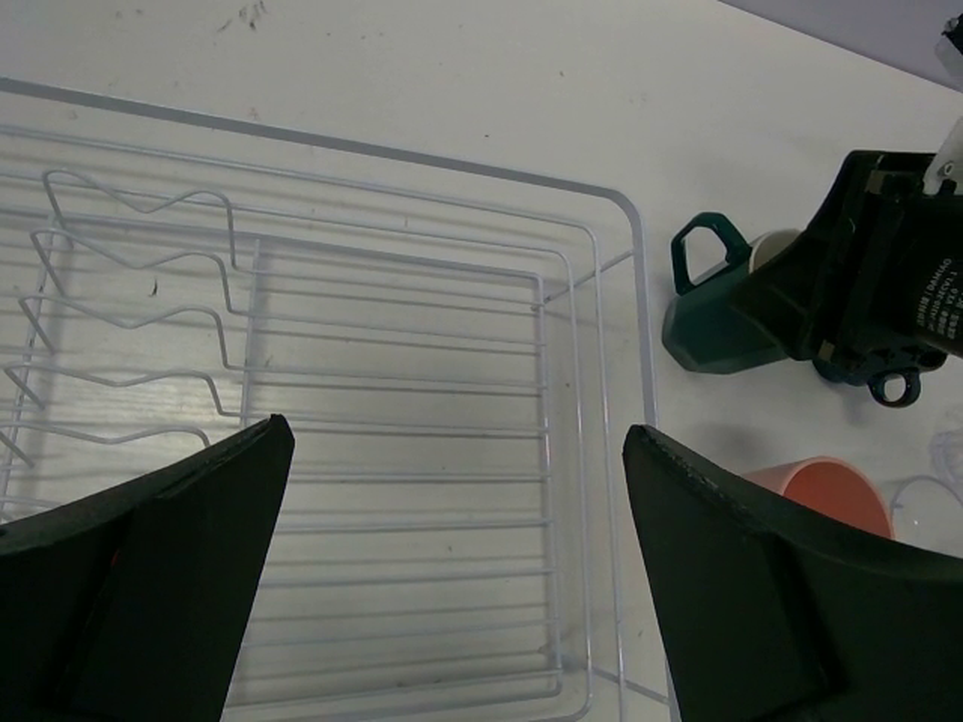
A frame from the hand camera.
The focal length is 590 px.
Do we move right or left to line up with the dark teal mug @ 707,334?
right

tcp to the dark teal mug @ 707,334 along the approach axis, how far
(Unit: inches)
7.9

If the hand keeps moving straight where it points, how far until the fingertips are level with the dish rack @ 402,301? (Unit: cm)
20.9

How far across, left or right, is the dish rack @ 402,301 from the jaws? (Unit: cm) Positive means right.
-5.0

